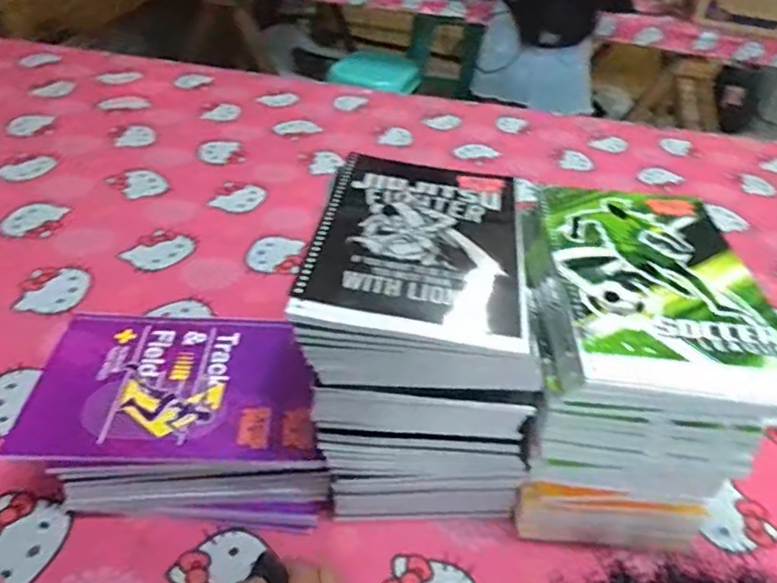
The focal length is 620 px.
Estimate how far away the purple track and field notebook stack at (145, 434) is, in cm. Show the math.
Endpoints: (0, 447), (323, 461)
True size ~ 27.2 cm
Apparent size = sqrt((323 - 0)**2 + (461 - 447)**2) = 323 px
Distance = focal length * true size / apparent size = 620 * 27.2 / 323 = 52.2 cm
